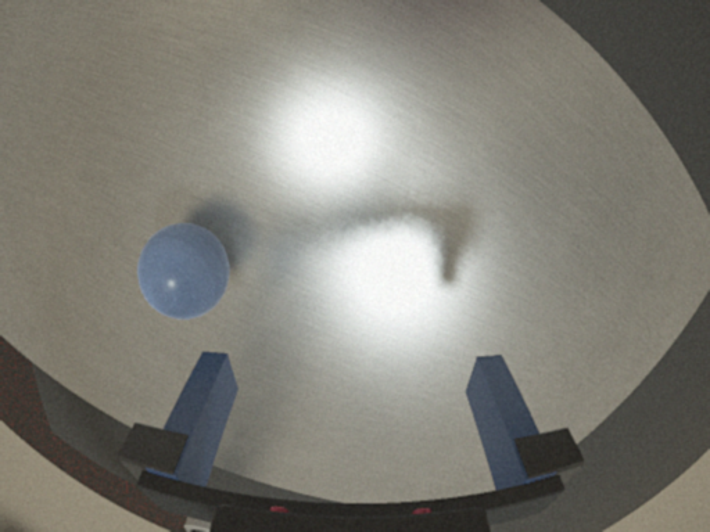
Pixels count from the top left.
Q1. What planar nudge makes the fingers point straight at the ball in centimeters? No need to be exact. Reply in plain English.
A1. Shift it 6 cm to the left and 4 cm up.

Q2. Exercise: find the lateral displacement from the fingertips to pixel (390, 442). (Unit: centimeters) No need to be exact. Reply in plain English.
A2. Should be 3 cm to the right.

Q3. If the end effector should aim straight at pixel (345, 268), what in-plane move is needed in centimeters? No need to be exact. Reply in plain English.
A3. 0 cm to the left and 2 cm up.

